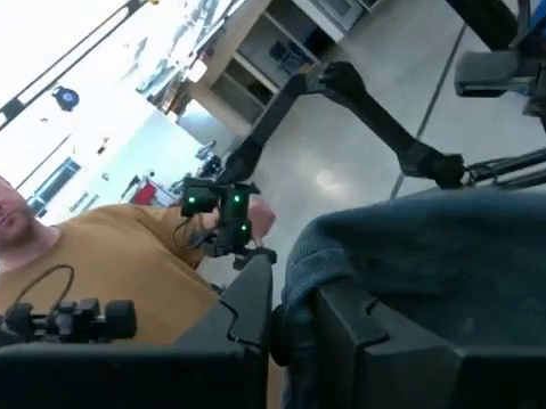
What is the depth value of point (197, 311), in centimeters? 61.9 cm.
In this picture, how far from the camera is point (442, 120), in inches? 108.7 in.
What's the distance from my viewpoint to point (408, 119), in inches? 123.7 in.
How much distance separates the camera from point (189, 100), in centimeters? 550.7 cm.
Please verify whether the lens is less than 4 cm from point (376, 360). Nope.
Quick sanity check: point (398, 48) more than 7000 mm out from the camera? Nope.
